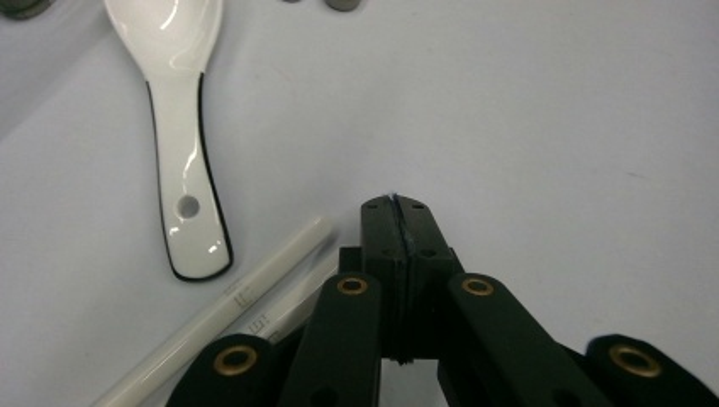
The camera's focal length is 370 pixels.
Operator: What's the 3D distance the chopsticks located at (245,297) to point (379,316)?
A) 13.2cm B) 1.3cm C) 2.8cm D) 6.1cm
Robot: D)
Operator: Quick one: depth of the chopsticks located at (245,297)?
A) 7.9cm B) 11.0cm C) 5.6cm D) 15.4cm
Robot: B)
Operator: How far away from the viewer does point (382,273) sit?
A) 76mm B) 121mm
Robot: A)
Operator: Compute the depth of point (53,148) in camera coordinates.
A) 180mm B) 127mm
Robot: B)
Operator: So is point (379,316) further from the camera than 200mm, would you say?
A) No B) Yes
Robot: A)
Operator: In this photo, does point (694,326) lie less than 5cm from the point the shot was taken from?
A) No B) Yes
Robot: A)
